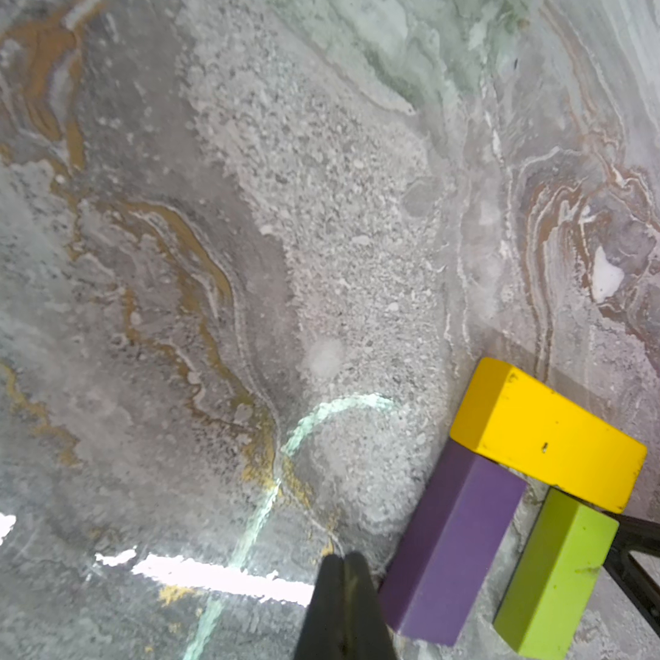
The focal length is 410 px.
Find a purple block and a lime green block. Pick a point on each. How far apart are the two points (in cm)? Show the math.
Purple block: at (468, 504), depth: about 13.6 cm
Lime green block: at (549, 593), depth: about 16.0 cm
Gap in the image plane: about 5.7 cm
Depth gap = 16.0 - 13.6 = 2.4 cm
Straight-line distance = sqrt(gap in the image plane^2 + depth gap^2) = sqrt(5.7^2 + 2.4^2) = 6.2 cm
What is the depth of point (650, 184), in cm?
17.3
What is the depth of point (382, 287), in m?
0.129
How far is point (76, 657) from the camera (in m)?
0.108
